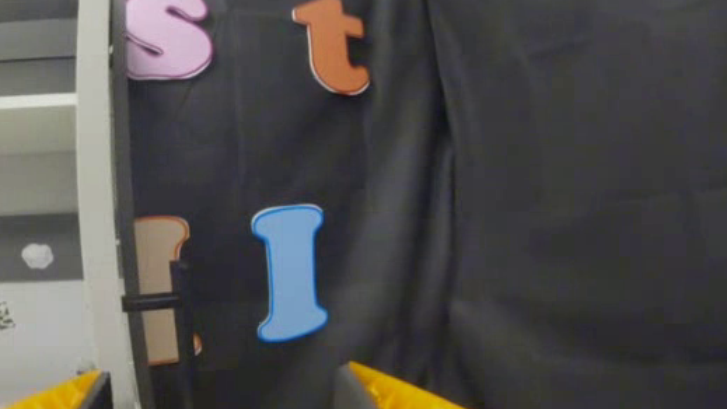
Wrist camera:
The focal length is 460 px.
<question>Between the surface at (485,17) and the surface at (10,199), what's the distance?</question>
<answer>They're about 1157 mm apart.</answer>
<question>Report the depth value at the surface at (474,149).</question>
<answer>Approximately 1087 mm.</answer>
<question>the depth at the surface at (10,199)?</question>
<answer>It's roughly 543 mm from the lens.</answer>
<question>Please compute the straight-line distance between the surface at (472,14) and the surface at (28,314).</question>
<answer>Estimated: 1261 mm.</answer>
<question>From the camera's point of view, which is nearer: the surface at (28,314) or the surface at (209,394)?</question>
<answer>The surface at (28,314), I think.</answer>
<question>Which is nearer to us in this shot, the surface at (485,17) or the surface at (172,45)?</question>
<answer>The closer one is the surface at (172,45).</answer>
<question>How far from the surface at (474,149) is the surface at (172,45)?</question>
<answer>Close to 738 mm.</answer>
